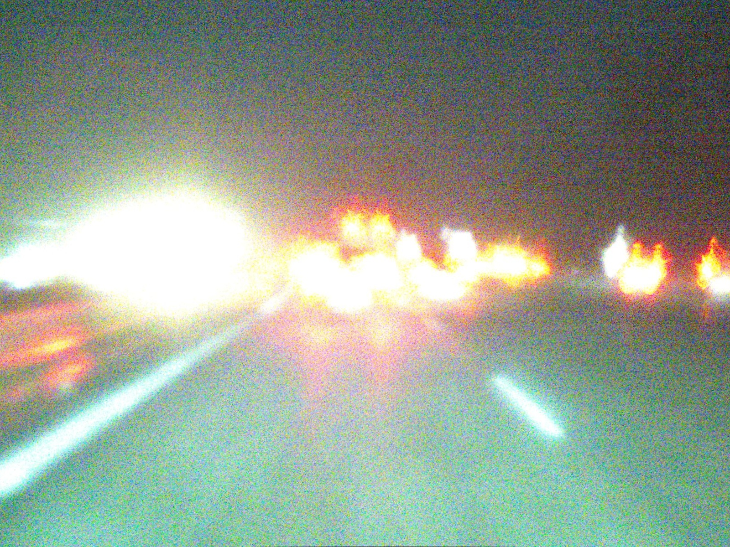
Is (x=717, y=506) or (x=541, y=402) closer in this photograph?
(x=717, y=506)

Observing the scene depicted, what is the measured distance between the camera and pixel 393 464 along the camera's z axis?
11.1 m

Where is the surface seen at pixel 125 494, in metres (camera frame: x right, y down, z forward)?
(-1.50, 1.37, 9.78)

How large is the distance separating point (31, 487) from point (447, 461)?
9.58 ft

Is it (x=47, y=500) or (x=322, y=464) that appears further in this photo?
(x=322, y=464)

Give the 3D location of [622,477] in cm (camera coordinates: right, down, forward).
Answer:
(175, 138, 1063)

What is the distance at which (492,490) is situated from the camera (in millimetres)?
10158

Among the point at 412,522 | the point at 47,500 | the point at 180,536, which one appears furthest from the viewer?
the point at 47,500

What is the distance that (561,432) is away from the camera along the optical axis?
1335 cm

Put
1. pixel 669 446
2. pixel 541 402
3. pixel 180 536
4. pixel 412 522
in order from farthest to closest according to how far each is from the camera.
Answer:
pixel 541 402 → pixel 669 446 → pixel 412 522 → pixel 180 536

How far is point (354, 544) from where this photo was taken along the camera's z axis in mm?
8198

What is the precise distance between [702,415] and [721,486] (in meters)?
4.57

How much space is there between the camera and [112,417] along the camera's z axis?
14.5m

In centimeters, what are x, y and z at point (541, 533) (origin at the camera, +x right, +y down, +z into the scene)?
(96, 141, 853)

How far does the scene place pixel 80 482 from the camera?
10.2m

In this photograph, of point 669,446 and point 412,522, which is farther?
point 669,446

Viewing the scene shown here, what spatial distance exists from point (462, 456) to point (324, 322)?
19.5m

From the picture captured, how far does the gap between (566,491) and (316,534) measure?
201cm

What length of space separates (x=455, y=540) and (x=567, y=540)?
0.61 metres

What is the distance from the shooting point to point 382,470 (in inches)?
436

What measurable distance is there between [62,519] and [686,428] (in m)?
6.49

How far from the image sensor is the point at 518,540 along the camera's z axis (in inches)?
327

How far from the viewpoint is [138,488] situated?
9.87m
